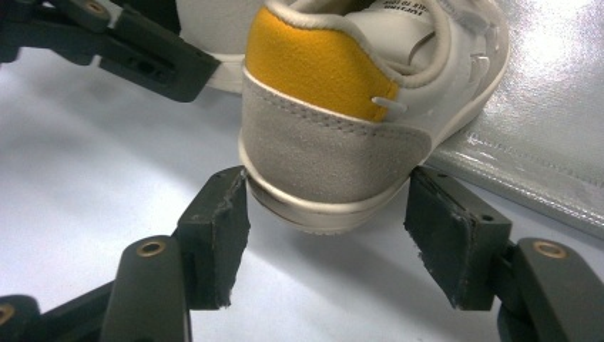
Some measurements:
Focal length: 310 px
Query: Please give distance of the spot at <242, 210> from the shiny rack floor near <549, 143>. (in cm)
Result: 14.8
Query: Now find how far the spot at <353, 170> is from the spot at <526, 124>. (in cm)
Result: 12.4
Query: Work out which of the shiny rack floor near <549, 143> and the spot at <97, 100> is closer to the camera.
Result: shiny rack floor near <549, 143>
